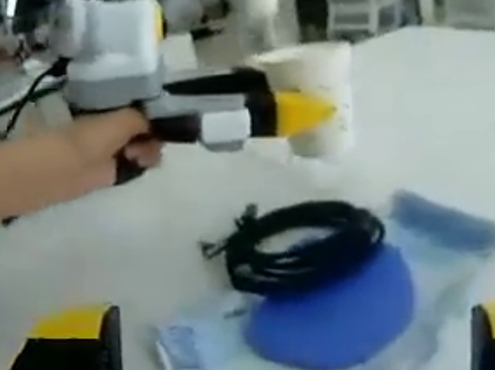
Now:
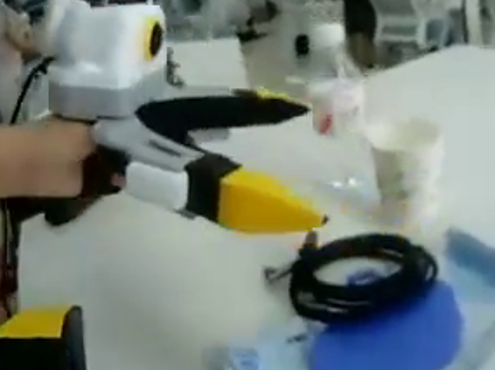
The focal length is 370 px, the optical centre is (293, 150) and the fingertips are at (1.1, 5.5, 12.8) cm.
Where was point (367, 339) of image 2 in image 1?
[311, 310]
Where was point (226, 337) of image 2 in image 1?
[160, 315]
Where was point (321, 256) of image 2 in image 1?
[260, 227]
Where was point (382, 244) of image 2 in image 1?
[325, 211]
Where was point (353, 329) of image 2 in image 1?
[295, 299]
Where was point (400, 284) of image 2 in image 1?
[344, 248]
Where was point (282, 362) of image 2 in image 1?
[219, 338]
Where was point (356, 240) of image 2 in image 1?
[297, 209]
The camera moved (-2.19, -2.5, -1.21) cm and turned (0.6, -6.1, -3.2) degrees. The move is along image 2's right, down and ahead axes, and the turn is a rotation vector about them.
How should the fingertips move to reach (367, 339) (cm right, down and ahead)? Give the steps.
Same point in image 1: (311, 310)
Lens distortion: too large to triangulate
Estimated depth ~ 21.3 cm
Right of the camera ~ 4.8 cm
Down from the camera ~ 12.2 cm
Offset = (right, down, depth) - fingertips = (4.8, 12.2, 21.3) - (1.1, 5.5, 12.8) = (3.7, 6.7, 8.5) cm
Is that point where the fingertips would close? no
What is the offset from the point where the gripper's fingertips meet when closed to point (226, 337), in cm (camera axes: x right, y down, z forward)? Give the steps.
Same point in image 1: (160, 315)
Lens distortion: too large to triangulate
Estimated depth ~ 24.1 cm
Right of the camera ~ -4.9 cm
Down from the camera ~ 13.6 cm
Offset = (right, down, depth) - fingertips = (-4.9, 13.6, 24.1) - (1.1, 5.5, 12.8) = (-6.0, 8.1, 11.3) cm
Is that point where the fingertips would close? no
